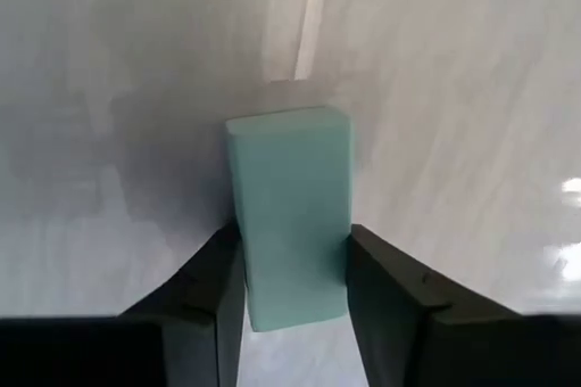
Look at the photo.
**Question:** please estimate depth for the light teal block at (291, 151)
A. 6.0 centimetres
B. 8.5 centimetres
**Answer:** B

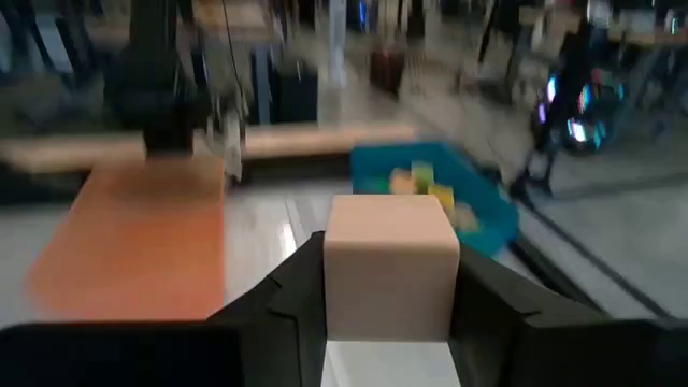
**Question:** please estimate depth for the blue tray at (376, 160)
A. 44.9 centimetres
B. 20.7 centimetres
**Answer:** A

